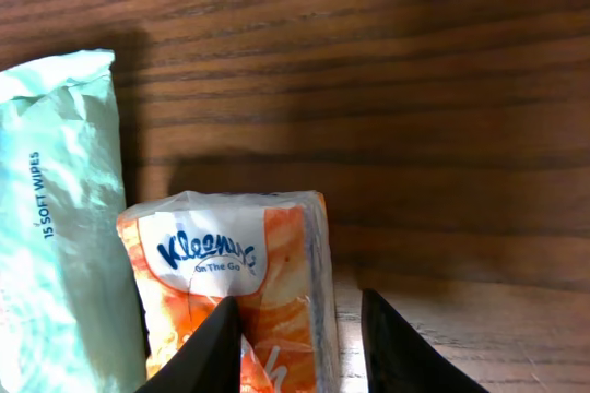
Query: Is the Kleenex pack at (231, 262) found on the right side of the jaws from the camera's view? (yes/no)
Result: No.
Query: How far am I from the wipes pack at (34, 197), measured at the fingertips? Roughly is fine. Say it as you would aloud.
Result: Seven centimetres.
